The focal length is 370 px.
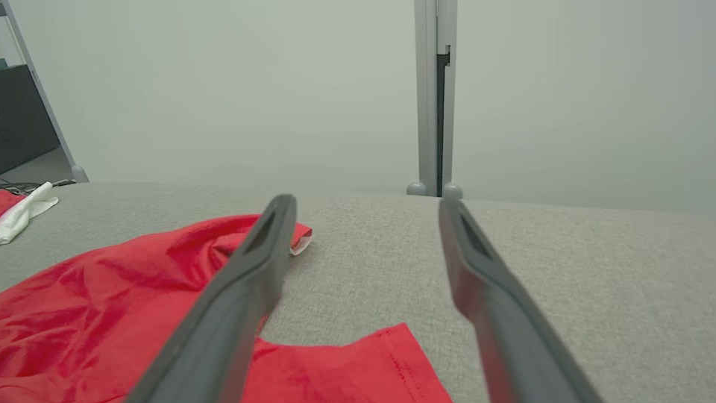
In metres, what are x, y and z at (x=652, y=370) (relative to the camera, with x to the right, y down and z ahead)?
(0.174, 0.100, 0.205)

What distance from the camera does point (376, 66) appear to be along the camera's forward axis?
2.084ft

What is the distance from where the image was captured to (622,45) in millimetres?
505

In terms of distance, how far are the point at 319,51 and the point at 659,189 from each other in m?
0.637

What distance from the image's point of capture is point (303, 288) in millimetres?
292

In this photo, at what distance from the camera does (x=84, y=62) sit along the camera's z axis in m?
0.833

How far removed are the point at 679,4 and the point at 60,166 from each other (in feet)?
7.262

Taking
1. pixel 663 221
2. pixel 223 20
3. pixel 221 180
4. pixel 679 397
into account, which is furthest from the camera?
pixel 221 180

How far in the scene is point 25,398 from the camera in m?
0.204

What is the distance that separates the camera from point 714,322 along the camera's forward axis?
228 millimetres

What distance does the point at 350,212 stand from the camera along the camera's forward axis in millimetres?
403

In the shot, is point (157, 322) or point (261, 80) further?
point (261, 80)

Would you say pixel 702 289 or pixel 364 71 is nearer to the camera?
pixel 702 289

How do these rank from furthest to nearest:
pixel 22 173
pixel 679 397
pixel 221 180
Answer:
pixel 22 173 → pixel 221 180 → pixel 679 397

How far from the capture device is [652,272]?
0.276 m

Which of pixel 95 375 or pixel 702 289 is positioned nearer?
pixel 95 375

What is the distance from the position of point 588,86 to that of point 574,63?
4.5 cm

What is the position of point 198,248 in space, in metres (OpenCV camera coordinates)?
(-0.130, 0.038, 0.301)

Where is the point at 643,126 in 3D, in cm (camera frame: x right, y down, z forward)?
(45.5, -11.9, 54.8)

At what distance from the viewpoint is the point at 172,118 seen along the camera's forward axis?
0.832 meters

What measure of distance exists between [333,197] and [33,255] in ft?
1.055

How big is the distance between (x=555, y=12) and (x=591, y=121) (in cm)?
18.3

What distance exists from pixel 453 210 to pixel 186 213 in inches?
15.94
